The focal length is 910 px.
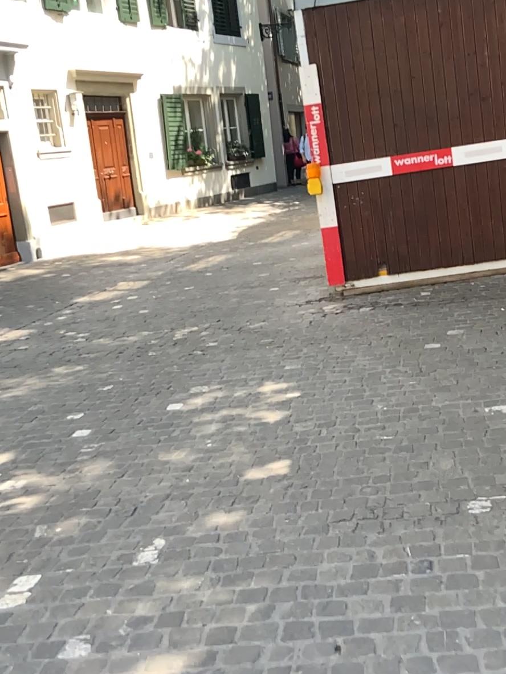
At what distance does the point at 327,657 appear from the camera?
7.75ft

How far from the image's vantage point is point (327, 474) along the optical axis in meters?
3.65

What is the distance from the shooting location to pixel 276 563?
2919 mm

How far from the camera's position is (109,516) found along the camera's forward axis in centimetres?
356

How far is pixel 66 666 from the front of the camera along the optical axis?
8.26 feet

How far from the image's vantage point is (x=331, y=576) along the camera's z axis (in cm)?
278

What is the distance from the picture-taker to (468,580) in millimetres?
2630

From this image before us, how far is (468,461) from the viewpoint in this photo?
11.6ft

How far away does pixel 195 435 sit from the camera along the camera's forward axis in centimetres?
446
